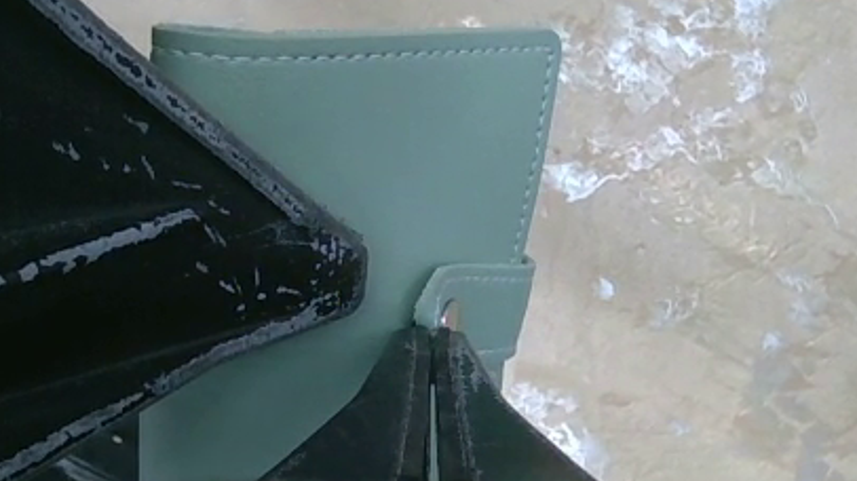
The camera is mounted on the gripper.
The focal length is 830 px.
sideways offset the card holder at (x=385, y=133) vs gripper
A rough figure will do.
8 mm to the left, approximately.
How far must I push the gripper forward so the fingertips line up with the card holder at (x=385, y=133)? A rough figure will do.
Approximately 19 mm.
